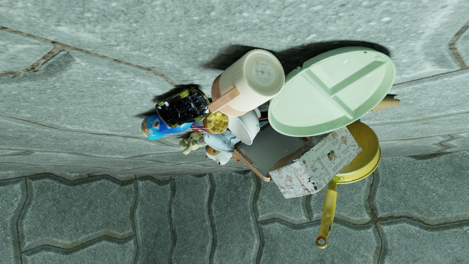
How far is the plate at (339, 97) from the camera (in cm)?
59.6
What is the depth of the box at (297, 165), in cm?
79.8
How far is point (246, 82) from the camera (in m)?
0.501
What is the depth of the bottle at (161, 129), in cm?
82.4
